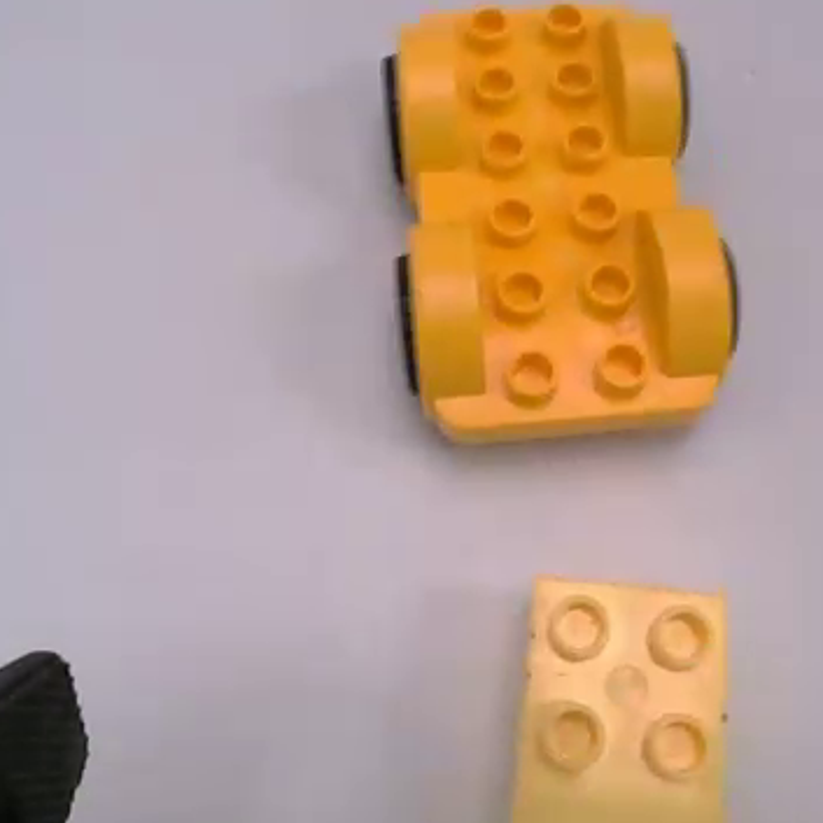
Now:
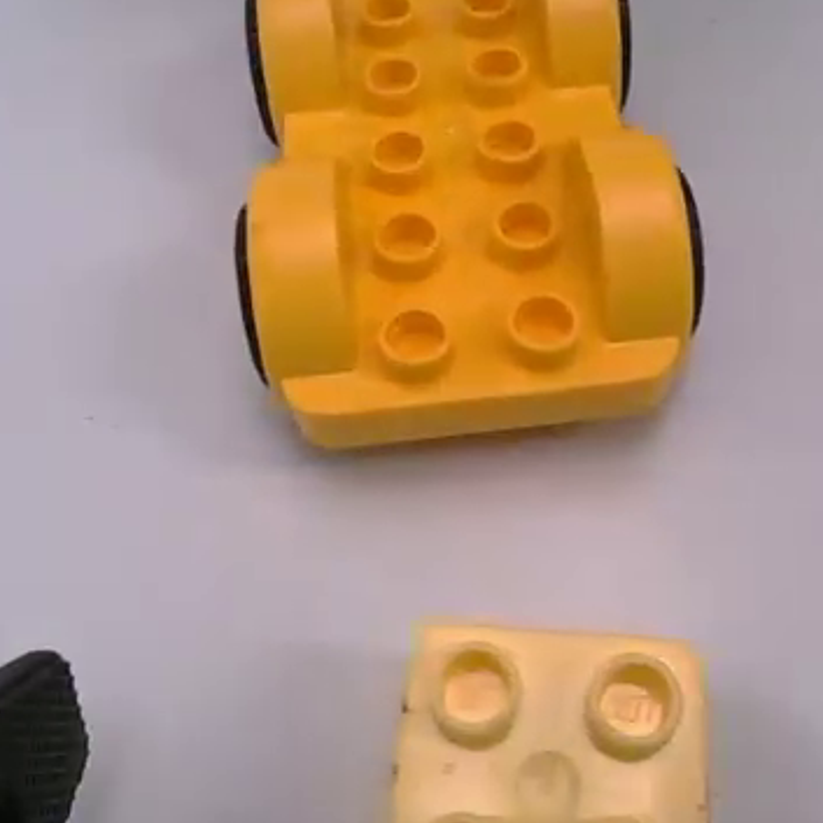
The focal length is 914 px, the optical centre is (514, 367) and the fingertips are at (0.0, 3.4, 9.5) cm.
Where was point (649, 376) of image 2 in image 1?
[697, 404]
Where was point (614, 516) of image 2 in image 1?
[664, 495]
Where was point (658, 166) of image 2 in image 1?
[707, 238]
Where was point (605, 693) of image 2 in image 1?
[662, 629]
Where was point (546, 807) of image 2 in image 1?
[625, 700]
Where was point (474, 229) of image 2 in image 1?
[571, 285]
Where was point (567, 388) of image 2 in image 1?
[639, 411]
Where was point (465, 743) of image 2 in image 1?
[572, 658]
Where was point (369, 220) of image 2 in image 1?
[493, 274]
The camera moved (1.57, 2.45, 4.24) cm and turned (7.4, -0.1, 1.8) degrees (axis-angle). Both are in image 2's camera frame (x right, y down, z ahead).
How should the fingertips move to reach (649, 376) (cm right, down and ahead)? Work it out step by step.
In image 1: (697, 404)
Lens distortion: small
Without the rotation = (697, 404) rotated by (-7.4, 0.1, -1.8) degrees = (704, 518)
Parallax in y = 518 - 376 = 142 px
Pixels from centre = 518 - 367 = 151 px
Depth = (focal length * move down - pixels from centre * move ahead) / parallax = (914 * 2.45 - 151 * 4.24) / 142 = (2239.3 - 640.24) / 142 = 1599.06 / 142 = 11.3 cm
Right of the camera = (x - centre x) * depth / focal length = (649 - 514) * 11.3 / 914 = 1.7 cm
Down from the camera = (y - centre y) * depth / focal length = (376 - 367) * 11.3 / 914 = 0.1 cm
Offset = (right, down, depth) - fingertips = (1.7, 0.1, 11.3) - (0.0, 3.4, 9.5) = (1.7, -3.3, 1.8) cm
Between the fingers? no
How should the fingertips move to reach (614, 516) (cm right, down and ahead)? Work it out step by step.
In image 1: (664, 495)
Lens distortion: small
Without the rotation = (664, 495) rotated by (-7.4, 0.1, -1.8) degrees = (676, 613)
Parallax in y = 613 - 516 = 97 px
Pixels from centre = 613 - 367 = 246 px
Depth = (focal length * move down - pixels from centre * move ahead) / parallax = (914 * 2.45 - 246 * 4.24) / 97 = (2239.3 - 1043.04) / 97 = 1196.26 / 97 = 12.3 cm
Right of the camera = (x - centre x) * depth / focal length = (614 - 514) * 12.3 / 914 = 1.3 cm
Down from the camera = (y - centre y) * depth / focal length = (516 - 367) * 12.3 / 914 = 2.0 cm
Offset = (right, down, depth) - fingertips = (1.3, 2.0, 12.3) - (0.0, 3.4, 9.5) = (1.3, -1.4, 2.8) cm
Between the fingers? no
